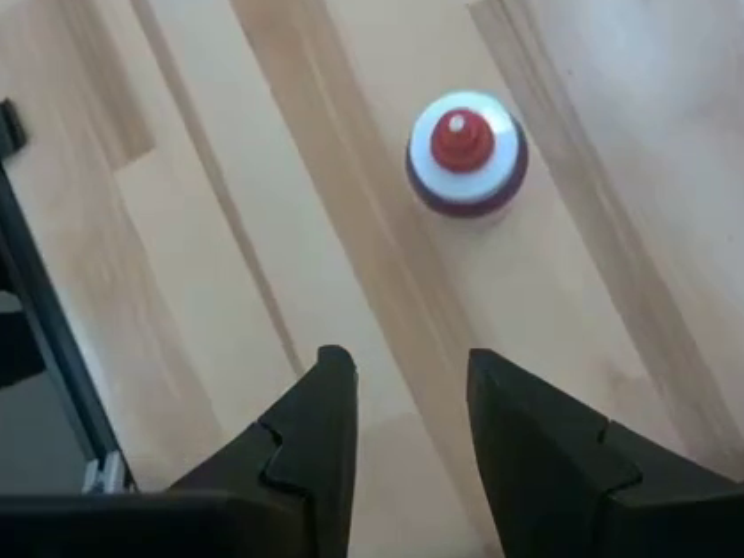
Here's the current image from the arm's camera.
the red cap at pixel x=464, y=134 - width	1.5 centimeters
